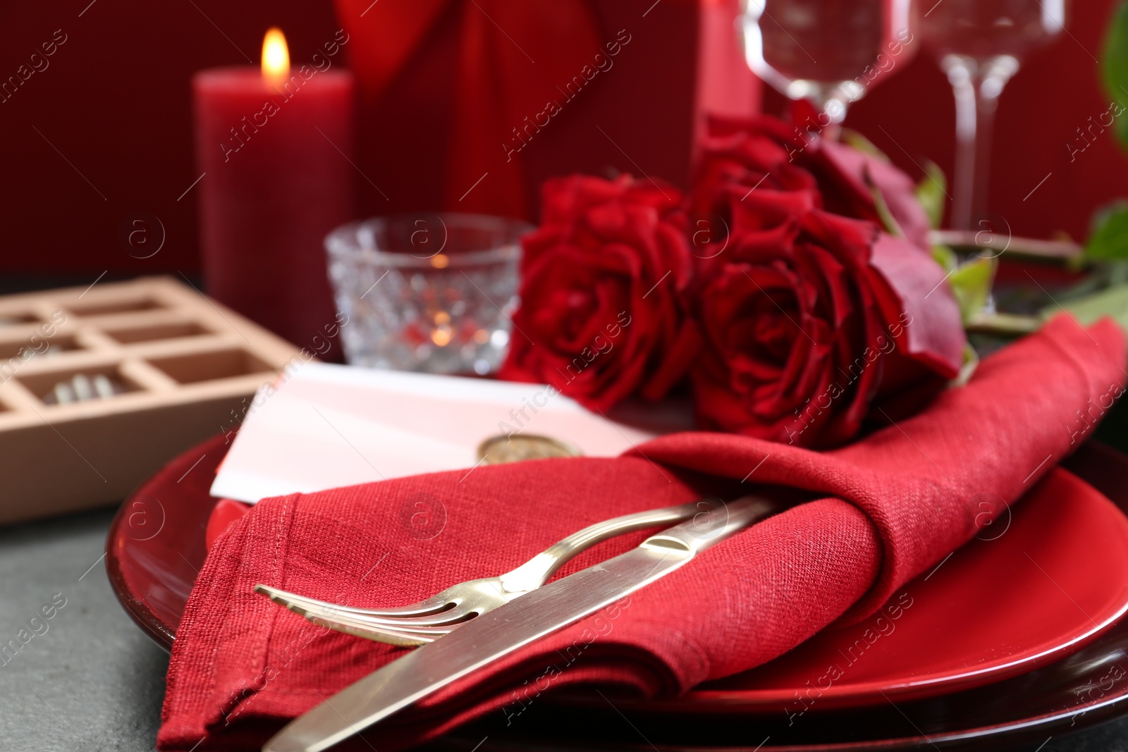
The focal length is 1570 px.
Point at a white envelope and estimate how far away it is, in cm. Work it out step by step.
Location: (400, 428)
Endpoints: (235, 441), (682, 411)
Apparent size = √((682 − 235)² + (441 − 411)²) = 448 px
Physical size ≈ 12.6 cm
Depth = focal length × physical size / apparent size = 1570 × 12.6 / 448 = 44.2 cm
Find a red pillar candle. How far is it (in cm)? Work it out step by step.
Location: (276, 182)
Endpoints: (273, 329), (278, 32)
Apparent size = √((278 − 273)² + (329 − 32)²) = 297 px
Physical size ≈ 10.9 cm
Depth = focal length × physical size / apparent size = 1570 × 10.9 / 297 = 57.6 cm
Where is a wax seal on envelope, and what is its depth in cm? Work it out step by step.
Location: (522, 449)
Endpoints: (479, 450), (582, 452)
Apparent size = √((582 − 479)² + (452 − 450)²) = 103 px
Physical size ≈ 2.9 cm
Depth = focal length × physical size / apparent size = 1570 × 2.9 / 103 = 44.2 cm
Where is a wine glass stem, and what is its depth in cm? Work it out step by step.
Location: (973, 130)
Endpoints: (964, 229), (983, 60)
Apparent size = √((983 − 964)² + (229 − 60)²) = 170 px
Physical size ≈ 8.0 cm
Depth = focal length × physical size / apparent size = 1570 × 8.0 / 170 = 73.9 cm
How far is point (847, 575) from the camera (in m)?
0.341
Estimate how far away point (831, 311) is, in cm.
41.8
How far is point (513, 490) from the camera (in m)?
0.372
